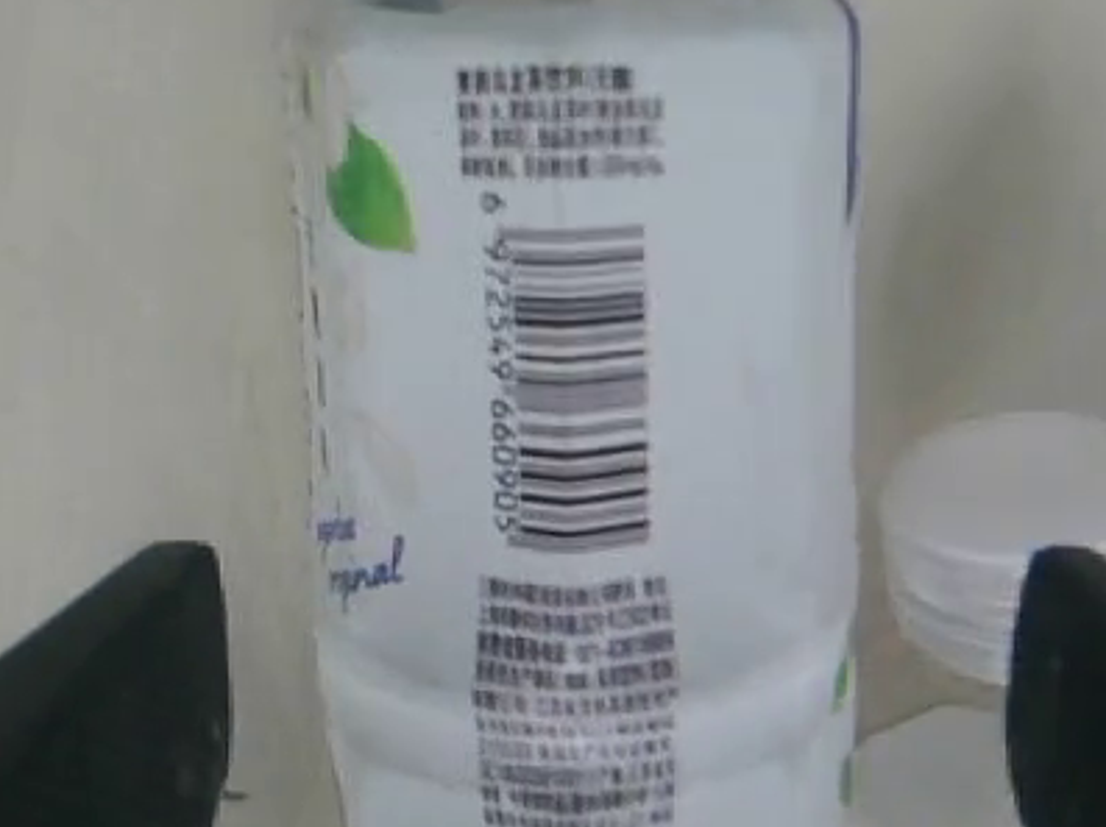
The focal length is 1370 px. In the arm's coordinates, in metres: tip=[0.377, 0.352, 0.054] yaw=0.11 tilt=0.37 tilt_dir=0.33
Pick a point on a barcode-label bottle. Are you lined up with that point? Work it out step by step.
Barcode-label bottle: pixel (569, 488)
Going straight down, the gripper lands at: (584, 579)
Error right in the picture ~ 0.000 m
Error up in the picture ~ 0.009 m
Picture right, in the arm's axes = (cos(yaw), sin(yaw)) = (cos(0.11), sin(0.11)) = (0.994, 0.110)
Picture up, in the arm's axes = (-sin(yaw), cos(yaw)) = (-0.110, 0.994)
Move = error right * picture right + error up * picture up = 0.000 * (0.994, 0.110) + 0.009 * (-0.110, 0.994) = (-0.001, 0.009) m
New position = tip + move = (0.377, 0.352) + (-0.001, 0.009) = (0.376, 0.361) m
Length of the move = sqrt((-0.001)**2 + 0.009**2) = 0.009 m
Lined up (within 0.02 m)? 0.009 < 0.02, so yes
